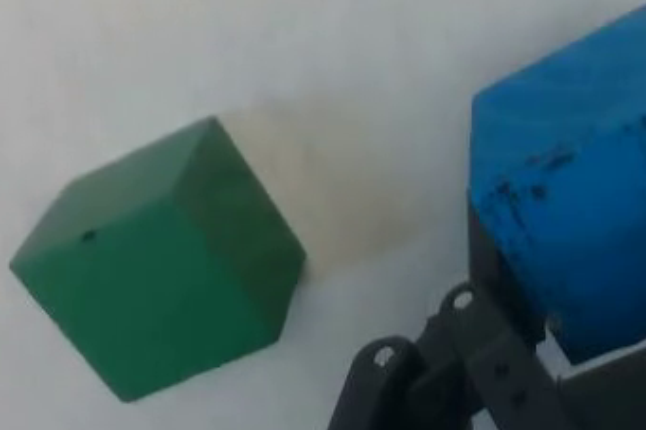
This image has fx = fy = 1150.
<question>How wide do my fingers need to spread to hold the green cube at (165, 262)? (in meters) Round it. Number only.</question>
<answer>0.07</answer>
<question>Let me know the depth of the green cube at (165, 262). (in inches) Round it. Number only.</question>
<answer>11</answer>
